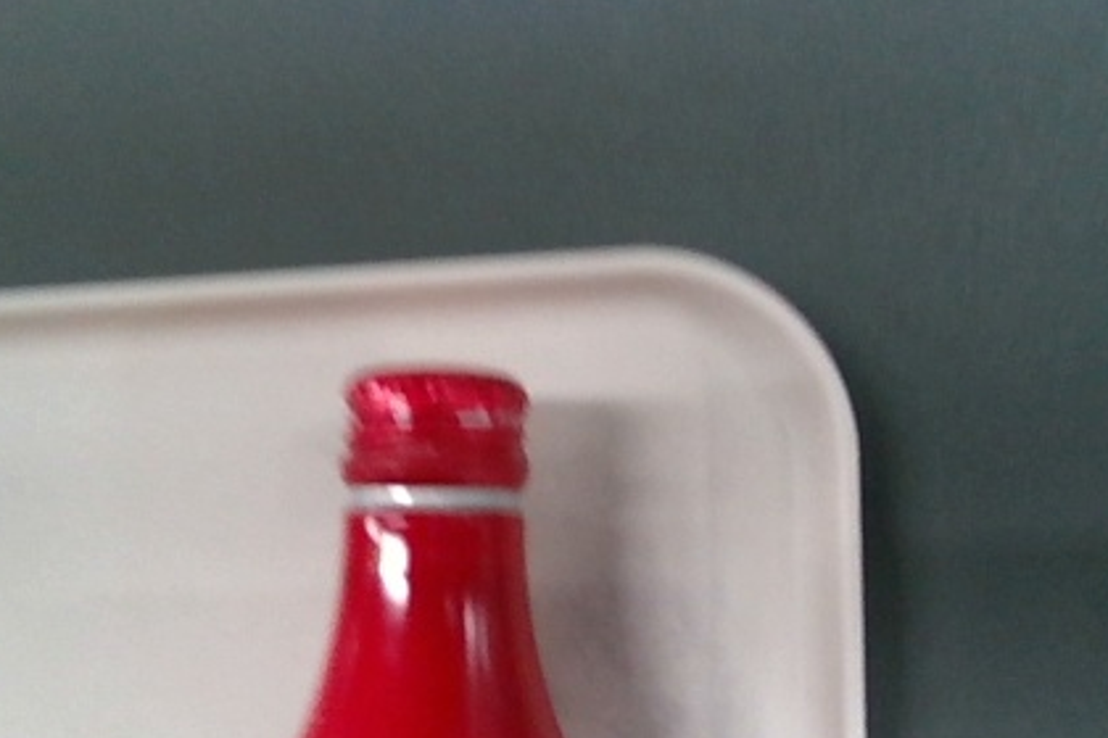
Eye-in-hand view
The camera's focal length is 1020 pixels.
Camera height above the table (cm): 18.4
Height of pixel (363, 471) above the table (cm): 3.7
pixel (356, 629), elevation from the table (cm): 3.7
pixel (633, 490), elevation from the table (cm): 0.0
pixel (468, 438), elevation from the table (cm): 3.7
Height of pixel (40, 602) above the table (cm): 0.0
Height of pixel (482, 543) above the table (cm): 3.5
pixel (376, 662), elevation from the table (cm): 4.0
